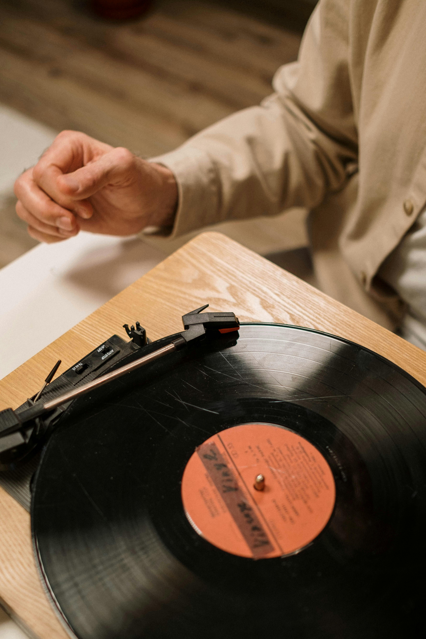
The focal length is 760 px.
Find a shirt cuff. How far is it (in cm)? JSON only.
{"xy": [193, 188], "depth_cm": 75.0}
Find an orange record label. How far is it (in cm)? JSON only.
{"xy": [251, 507], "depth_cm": 53.1}
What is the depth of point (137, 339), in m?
0.60
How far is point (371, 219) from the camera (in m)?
0.76
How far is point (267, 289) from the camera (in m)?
0.66
